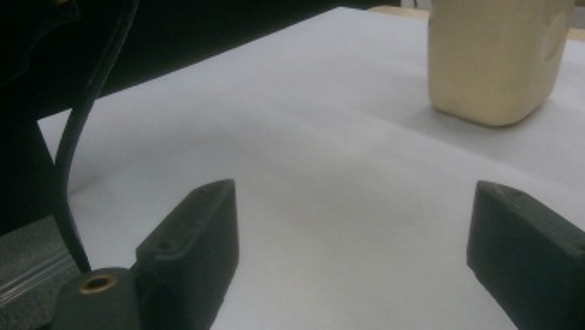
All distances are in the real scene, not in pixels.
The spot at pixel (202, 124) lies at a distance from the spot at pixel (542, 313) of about 35.9 centimeters.
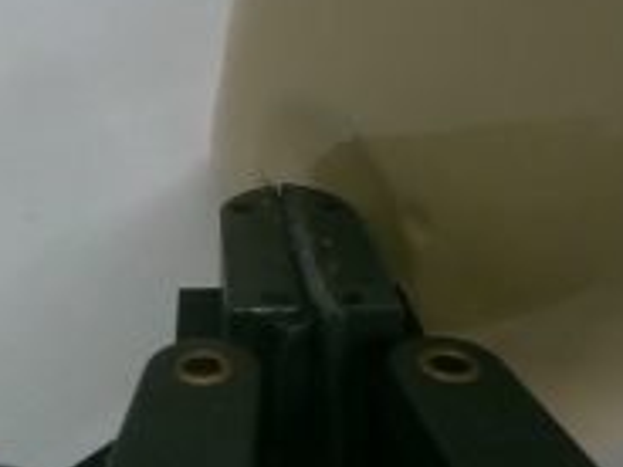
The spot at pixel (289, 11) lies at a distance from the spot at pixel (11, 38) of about 9.3 centimeters.
